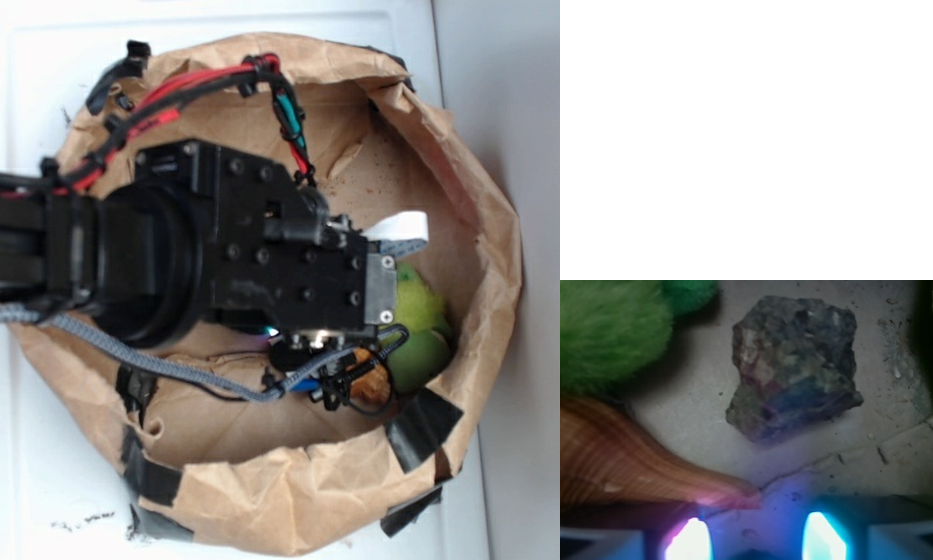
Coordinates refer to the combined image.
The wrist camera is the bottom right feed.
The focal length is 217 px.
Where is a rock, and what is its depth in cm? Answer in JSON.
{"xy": [794, 366], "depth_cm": 3.7}
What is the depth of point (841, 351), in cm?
4.7
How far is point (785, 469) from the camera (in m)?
0.067
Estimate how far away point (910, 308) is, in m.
0.069
